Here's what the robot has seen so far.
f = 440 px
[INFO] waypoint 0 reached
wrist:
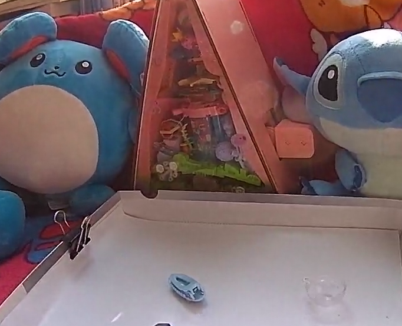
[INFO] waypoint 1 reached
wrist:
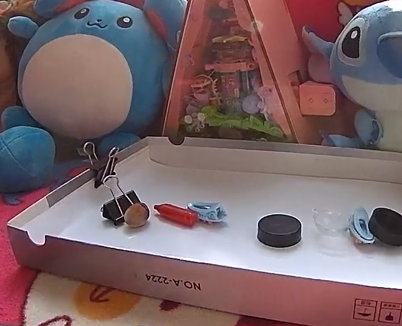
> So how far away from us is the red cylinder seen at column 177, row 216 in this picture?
360 millimetres
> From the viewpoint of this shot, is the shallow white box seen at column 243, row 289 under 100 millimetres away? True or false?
false
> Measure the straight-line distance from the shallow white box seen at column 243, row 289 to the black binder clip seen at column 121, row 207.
169 millimetres
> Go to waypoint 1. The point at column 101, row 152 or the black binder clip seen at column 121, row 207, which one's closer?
the black binder clip seen at column 121, row 207
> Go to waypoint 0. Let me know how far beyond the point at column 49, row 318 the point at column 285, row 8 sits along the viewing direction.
151 millimetres
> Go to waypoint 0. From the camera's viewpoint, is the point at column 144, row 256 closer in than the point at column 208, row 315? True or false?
false
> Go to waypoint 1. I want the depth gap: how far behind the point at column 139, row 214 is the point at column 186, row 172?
114 millimetres
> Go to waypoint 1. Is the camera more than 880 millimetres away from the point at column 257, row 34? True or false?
false
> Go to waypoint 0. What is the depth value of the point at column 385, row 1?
442 millimetres
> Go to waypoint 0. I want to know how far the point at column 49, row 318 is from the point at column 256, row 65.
321 millimetres
